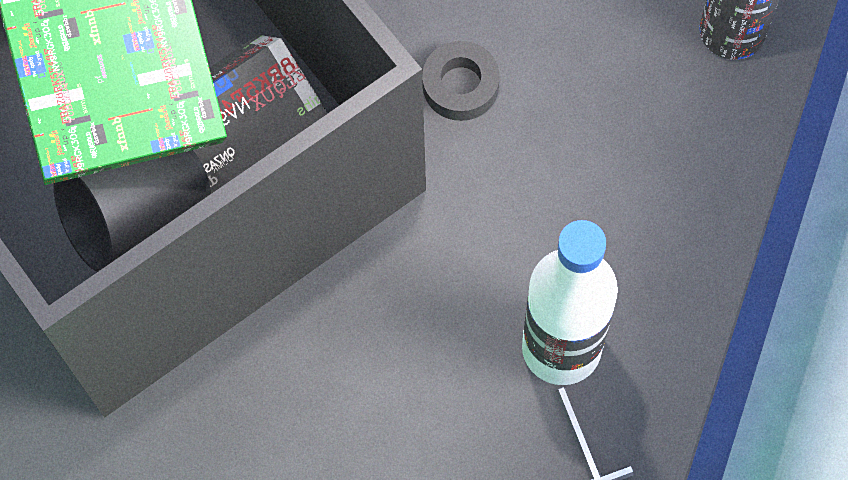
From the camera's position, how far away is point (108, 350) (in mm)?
1268

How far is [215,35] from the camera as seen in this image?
4.845 ft

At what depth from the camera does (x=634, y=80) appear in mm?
1462

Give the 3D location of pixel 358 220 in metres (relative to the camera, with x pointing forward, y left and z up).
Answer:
(1.387, 0.049, 0.015)

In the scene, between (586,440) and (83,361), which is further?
(586,440)

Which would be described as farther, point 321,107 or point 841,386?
point 321,107

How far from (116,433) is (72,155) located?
243 mm

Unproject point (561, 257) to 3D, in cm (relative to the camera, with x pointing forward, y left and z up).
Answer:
(117.6, -8.8, -1.1)

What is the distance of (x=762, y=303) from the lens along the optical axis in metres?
2.230

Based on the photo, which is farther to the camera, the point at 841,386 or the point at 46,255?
the point at 46,255

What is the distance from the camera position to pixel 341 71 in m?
1.376

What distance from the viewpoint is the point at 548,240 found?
1.417 m

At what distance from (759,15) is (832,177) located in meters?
0.645

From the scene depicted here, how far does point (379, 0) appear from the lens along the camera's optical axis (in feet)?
4.884

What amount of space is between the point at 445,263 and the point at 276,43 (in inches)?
8.30

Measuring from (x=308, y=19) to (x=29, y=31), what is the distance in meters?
0.223

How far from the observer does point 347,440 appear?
4.479 feet
